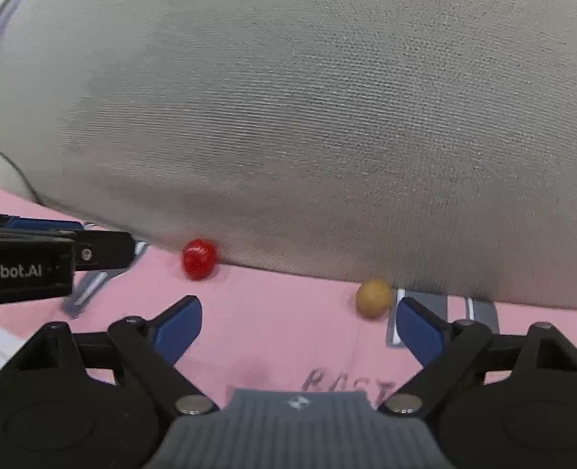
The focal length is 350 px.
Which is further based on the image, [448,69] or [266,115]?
[266,115]

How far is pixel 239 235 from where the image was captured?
229 millimetres

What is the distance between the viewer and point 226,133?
0.199 meters

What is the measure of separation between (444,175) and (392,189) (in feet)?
0.100

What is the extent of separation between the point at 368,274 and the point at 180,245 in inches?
5.21

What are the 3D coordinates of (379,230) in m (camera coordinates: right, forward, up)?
(0.053, 0.202, 0.002)

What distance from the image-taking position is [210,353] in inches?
8.09

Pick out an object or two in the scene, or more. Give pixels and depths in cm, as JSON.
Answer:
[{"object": "tan fruit", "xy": [373, 299], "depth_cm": 21.2}, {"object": "red fruit", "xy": [200, 257], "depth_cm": 23.4}]

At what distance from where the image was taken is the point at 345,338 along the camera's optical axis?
0.685 ft

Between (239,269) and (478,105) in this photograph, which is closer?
(478,105)

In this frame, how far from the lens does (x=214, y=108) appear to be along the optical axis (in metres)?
0.194

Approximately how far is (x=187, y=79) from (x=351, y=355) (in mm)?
191

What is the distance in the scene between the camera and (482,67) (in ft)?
0.486

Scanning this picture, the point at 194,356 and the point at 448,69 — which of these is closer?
the point at 448,69

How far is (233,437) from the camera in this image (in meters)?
0.048

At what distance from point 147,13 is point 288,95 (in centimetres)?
11.2

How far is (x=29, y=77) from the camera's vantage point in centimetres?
22.6

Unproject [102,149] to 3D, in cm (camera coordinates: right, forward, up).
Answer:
(-13.7, 22.9, 6.0)
